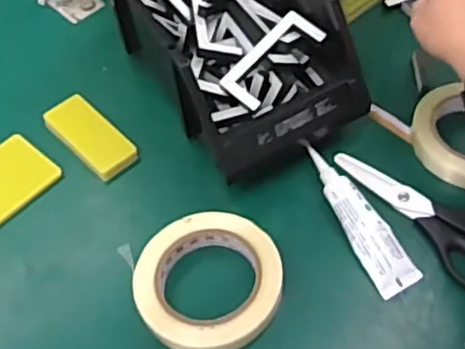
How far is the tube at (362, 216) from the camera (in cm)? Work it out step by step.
Endpoints: (308, 146), (405, 291)
True size ≈ 15.1 cm
Size in pixels = √((405 - 308)² + (291 - 146)²) = 174 px
Focal length ≈ 640 px
Distance from the camera = focal length · true size / size in pixels = 640 · 15.1 / 174 = 55.5 cm
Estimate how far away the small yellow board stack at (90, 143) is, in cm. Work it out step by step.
Endpoints: (57, 104), (125, 170)
True size ≈ 9.0 cm
Size in pixels = √((125 - 57)² + (170 - 104)²) = 95 px
Distance from the camera = focal length · true size / size in pixels = 640 · 9.0 / 95 = 60.6 cm
